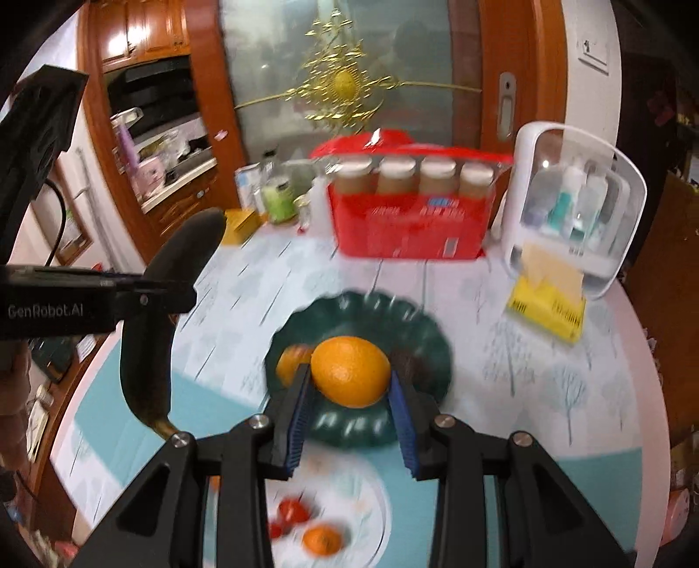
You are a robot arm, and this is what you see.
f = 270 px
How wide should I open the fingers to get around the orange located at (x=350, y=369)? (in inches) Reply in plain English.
Measured across, the orange located at (x=350, y=369) comes to 1.4 in.
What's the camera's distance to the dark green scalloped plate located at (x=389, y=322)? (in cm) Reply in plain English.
The dark green scalloped plate located at (x=389, y=322) appears at a camera distance of 38.6 cm.
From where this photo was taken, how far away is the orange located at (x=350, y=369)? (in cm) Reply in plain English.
The camera sees the orange located at (x=350, y=369) at a depth of 11.2 cm.
